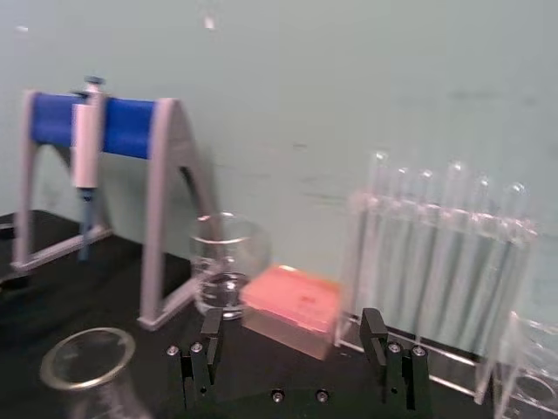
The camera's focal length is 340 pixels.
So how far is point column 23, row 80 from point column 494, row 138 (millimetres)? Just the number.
812
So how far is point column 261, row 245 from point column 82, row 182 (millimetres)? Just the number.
251
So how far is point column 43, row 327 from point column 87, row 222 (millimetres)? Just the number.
140
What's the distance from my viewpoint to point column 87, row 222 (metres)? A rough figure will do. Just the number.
0.45
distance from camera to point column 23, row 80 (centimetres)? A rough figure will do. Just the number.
67
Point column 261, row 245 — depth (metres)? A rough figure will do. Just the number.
0.51
